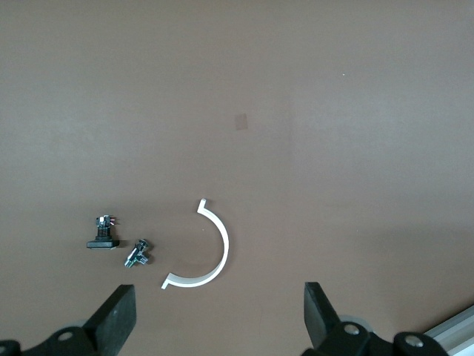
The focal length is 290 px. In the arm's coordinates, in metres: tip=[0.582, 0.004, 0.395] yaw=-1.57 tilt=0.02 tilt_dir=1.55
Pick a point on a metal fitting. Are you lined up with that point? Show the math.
Metal fitting: pixel (138, 255)
Where the gripper would land: (237, 194)
Gap right in the picture ≈ -0.196 m
Gap up in the picture ≈ -0.115 m
Picture right, in the arm's axes = (cos(yaw), sin(yaw)) = (cos(-1.57), sin(-1.57)) = (0.001, -1.000)
Picture up, in the arm's axes = (-sin(yaw), cos(yaw)) = (1.000, 0.001)
Move = gap right × picture right + gap up × picture up = -0.196 × (0.001, -1.000) + (-0.115) × (1.000, 0.001) = (-0.115, 0.196) m
Target = tip + move = (0.582, 0.004) + (-0.115, 0.196) = (0.467, 0.200) m
Length of the move = √((-0.115)² + 0.196²) = 0.227 m
Lined up (within 0.02 m)? 0.227 ≥ 0.02, so no
